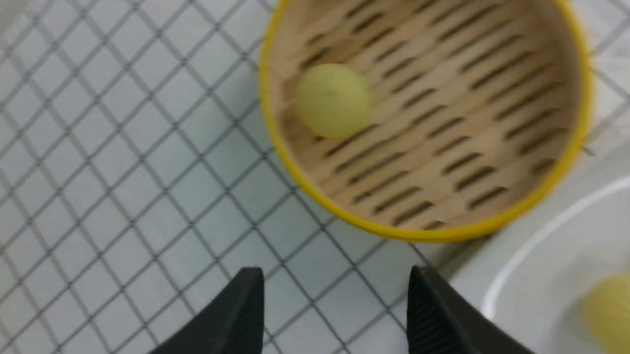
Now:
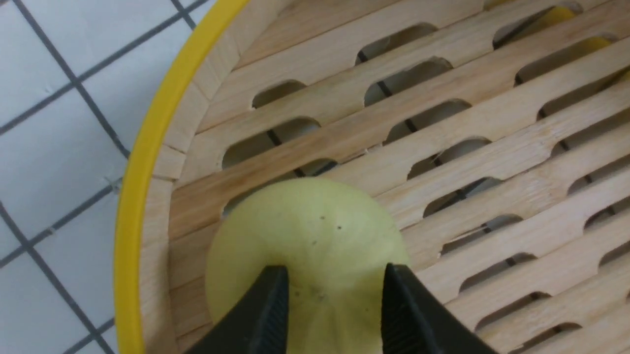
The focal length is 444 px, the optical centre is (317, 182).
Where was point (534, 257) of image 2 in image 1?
[448, 104]
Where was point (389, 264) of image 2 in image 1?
on the gripper
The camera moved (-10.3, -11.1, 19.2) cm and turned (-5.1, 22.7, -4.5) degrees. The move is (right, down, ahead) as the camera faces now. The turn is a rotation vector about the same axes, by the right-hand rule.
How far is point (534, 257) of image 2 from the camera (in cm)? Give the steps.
Match in image 1: (448, 104)
Lens distortion: small
With the camera's turn undone = (448, 104) rotated by (5.1, -22.7, 4.5) degrees = (276, 69)
Disparity in x = 276 - 534 = -258 px
Pixels from centre = 276 - 317 = -41 px
Depth = (focal length * move right - pixels from centre * move ahead) / disparity = (444 * (-10.3) - (-41) * 19.2) / (-258) = (-4573.2 - (-787.2)) / (-258) = -3786 / (-258) = 14.7 cm
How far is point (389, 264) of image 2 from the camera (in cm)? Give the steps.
Match in image 1: it moves with the camera, so can't triangulate
Estimated depth ≈ 11.7 cm
